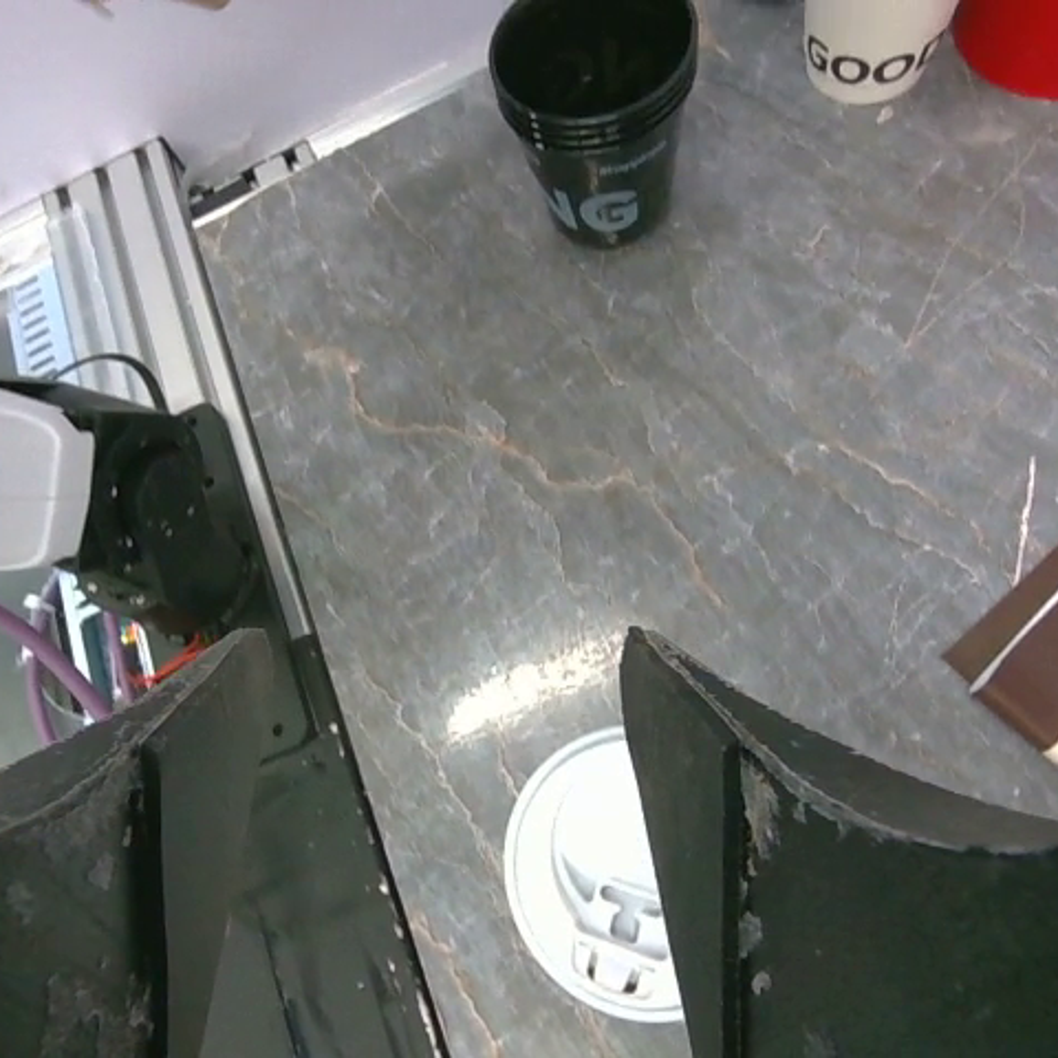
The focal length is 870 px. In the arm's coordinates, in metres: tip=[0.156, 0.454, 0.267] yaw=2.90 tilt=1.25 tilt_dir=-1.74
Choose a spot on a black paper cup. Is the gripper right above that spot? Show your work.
Black paper cup: at (596, 76)
Going straight down, the gripper lands at: (555, 755)
Gap right in the picture ≈ 0.035 m
Gap up in the picture ≈ 0.318 m
Picture right, in the arm's axes = (cos(yaw), sin(yaw)) = (cos(2.90), sin(2.90)) = (-0.971, 0.239)
Picture up, in the arm's axes = (-sin(yaw), cos(yaw)) = (-0.239, -0.971)
Move = gap right × picture right + gap up × picture up = 0.035 × (-0.971, 0.239) + 0.318 × (-0.239, -0.971) = (-0.110, -0.300) m
Goal = tip + move = (0.156, 0.454) + (-0.110, -0.300) = (0.046, 0.154) m
Length of the move = √((-0.110)² + (-0.300)²) = 0.320 m
Lined up (within 0.02 m)? 0.320 ≥ 0.02, so no
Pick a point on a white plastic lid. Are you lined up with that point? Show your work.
White plastic lid: at (580, 880)
Going straight down, the gripper lands at: (555, 755)
Gap right in the picture ≈ 0.007 m
Gap up in the picture ≈ -0.040 m
Picture right, in the arm's axes = (cos(yaw), sin(yaw)) = (cos(2.90), sin(2.90)) = (-0.971, 0.239)
Picture up, in the arm's axes = (-sin(yaw), cos(yaw)) = (-0.239, -0.971)
Move = gap right × picture right + gap up × picture up = 0.007 × (-0.971, 0.239) + (-0.040) × (-0.239, -0.971) = (0.003, 0.041) m
Goal = tip + move = (0.156, 0.454) + (0.003, 0.041) = (0.159, 0.495) m
Length of the move = √(0.003² + 0.041²) = 0.041 m
Lined up (within 0.02 m)? 0.041 ≥ 0.02, so no
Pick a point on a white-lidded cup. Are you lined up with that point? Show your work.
White-lidded cup: at (869, 49)
Going straight down, the gripper lands at: (555, 755)
Gap right in the picture ≈ 0.168 m
Gap up in the picture ≈ 0.335 m
Picture right, in the arm's axes = (cos(yaw), sin(yaw)) = (cos(2.90), sin(2.90)) = (-0.971, 0.239)
Picture up, in the arm's axes = (-sin(yaw), cos(yaw)) = (-0.239, -0.971)
Move = gap right × picture right + gap up × picture up = 0.168 × (-0.971, 0.239) + 0.335 × (-0.239, -0.971) = (-0.243, -0.285) m
Goal = tip + move = (0.156, 0.454) + (-0.243, -0.285) = (-0.087, 0.169) m
Length of the move = √((-0.243)² + (-0.285)²) = 0.375 m
Lined up (within 0.02 m)? 0.375 ≥ 0.02, so no
